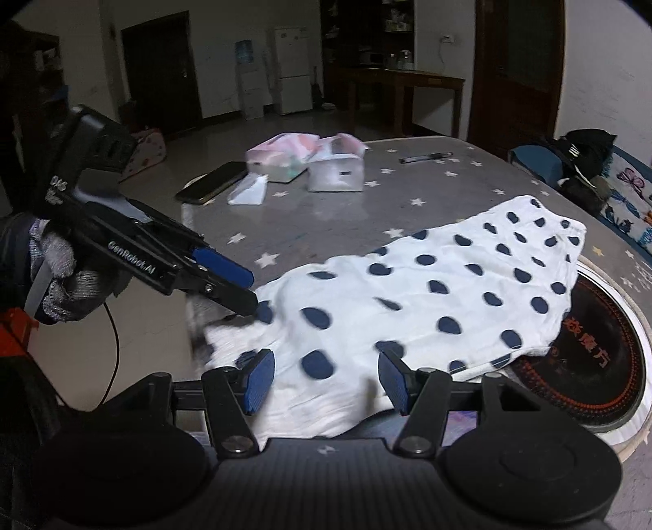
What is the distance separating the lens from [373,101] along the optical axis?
3.646 metres

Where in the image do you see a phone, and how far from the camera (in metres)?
[211, 183], 0.498 metres

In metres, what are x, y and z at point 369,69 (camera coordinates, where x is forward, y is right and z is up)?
(2.081, 0.374, 1.789)

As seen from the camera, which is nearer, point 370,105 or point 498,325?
point 498,325

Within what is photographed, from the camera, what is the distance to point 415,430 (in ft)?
0.199

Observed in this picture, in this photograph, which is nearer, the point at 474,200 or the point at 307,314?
the point at 307,314

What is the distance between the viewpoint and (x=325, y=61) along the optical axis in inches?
151.78

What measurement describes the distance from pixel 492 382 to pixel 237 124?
14.948 ft

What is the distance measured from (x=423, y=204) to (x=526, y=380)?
0.960 ft

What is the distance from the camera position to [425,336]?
0.230 meters

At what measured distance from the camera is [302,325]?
0.706 feet

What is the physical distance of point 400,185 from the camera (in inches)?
18.38

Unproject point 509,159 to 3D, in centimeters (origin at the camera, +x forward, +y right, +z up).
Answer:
(121.0, 91.2, 60.7)

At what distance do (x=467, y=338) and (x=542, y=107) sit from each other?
237.2cm

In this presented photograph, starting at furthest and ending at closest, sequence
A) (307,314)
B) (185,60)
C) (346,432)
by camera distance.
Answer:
1. (185,60)
2. (307,314)
3. (346,432)

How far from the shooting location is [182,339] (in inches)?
42.43

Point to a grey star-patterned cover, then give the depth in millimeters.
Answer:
(326,212), 408 millimeters

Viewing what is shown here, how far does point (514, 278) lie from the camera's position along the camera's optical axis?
0.276 metres

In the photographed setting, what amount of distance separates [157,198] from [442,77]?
2.539m
